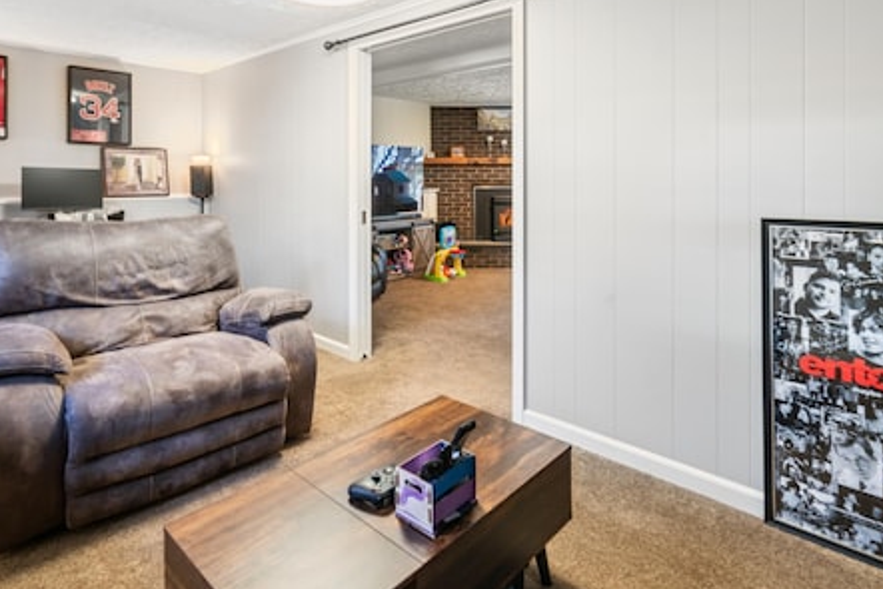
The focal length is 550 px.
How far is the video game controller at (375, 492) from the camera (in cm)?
137.5
